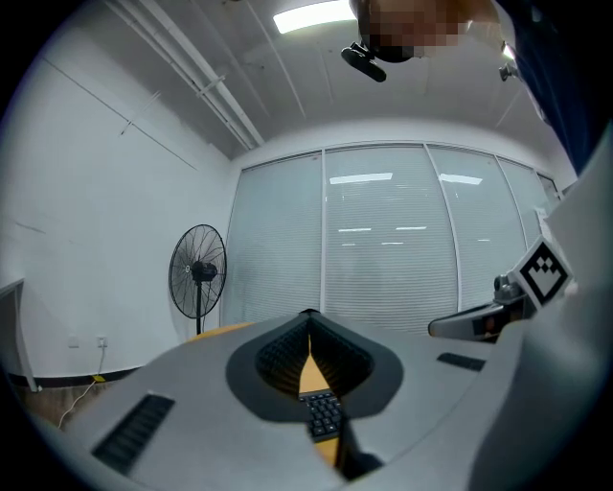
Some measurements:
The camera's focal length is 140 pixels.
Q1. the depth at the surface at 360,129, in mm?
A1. 1260mm

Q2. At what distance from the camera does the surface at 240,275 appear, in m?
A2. 1.309m

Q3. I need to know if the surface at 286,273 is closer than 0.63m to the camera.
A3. no

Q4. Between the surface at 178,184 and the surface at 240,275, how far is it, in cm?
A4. 108.2cm

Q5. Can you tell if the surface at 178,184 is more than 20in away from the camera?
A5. yes

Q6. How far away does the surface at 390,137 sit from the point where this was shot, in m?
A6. 1.145m

